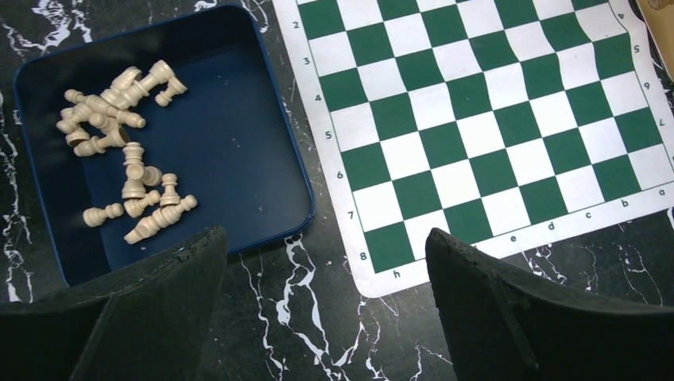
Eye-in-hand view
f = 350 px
Operator: Verify: TCP axis passes within 50 millimeters of the blue tray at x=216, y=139. Reply YES or NO.
Robot: NO.
Operator: How far forward is the blue tray, measured from the fingertips along where the gripper points? Answer in a sentence.
Robot: The axial distance from the jaws to the blue tray is 150 millimeters.
